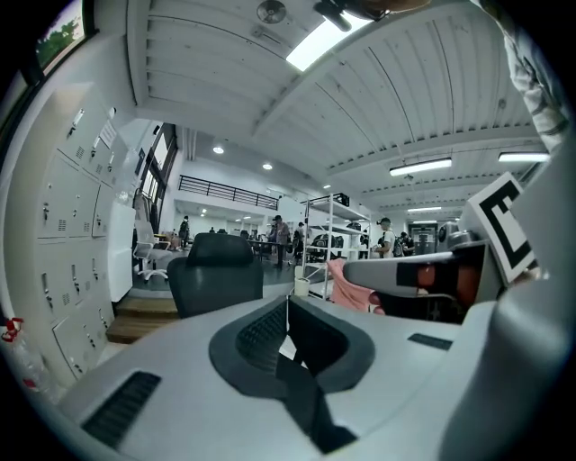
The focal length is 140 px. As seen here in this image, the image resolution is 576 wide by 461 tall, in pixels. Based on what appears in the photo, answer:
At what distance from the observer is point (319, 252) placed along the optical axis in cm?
516.2

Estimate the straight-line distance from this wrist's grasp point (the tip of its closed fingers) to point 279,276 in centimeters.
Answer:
295.7

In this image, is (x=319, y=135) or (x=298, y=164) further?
(x=298, y=164)

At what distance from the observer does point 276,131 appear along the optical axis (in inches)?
77.43

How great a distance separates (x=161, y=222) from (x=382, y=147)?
7.23m

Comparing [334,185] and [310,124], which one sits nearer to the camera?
[310,124]

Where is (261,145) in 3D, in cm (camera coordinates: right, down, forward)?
(-44.5, -146.9, 208.9)

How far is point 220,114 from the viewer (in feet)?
5.13

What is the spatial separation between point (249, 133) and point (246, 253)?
2.10 meters

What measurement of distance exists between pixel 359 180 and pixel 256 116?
3062 millimetres

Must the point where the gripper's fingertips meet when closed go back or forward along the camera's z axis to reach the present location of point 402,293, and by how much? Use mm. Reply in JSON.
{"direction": "back", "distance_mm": 24}

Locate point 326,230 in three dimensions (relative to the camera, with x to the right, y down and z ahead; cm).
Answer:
(73.3, -2.2, 252.5)

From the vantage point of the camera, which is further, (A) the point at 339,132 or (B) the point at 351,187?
(B) the point at 351,187

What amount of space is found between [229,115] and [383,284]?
253.7 centimetres

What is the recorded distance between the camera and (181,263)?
1.734 feet

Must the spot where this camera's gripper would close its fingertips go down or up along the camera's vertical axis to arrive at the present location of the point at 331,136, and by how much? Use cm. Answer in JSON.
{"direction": "up", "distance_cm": 165.5}

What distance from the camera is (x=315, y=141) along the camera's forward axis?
216.1 centimetres

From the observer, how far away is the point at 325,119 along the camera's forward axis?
1627 millimetres

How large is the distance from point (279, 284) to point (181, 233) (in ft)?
16.22

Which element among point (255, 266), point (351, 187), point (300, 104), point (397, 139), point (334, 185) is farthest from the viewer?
point (351, 187)

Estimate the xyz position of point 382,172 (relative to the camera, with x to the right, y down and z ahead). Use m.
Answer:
(2.336, -1.443, 2.796)

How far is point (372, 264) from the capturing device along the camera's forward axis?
112 mm

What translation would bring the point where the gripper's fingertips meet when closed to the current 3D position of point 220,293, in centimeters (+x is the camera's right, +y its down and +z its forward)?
(-34.6, 26.2, 50.0)

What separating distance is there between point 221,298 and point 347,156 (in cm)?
303.5

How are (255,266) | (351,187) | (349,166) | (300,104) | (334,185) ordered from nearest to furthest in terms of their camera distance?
(255,266)
(300,104)
(349,166)
(334,185)
(351,187)

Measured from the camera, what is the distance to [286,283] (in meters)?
2.51

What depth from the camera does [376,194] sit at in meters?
3.85
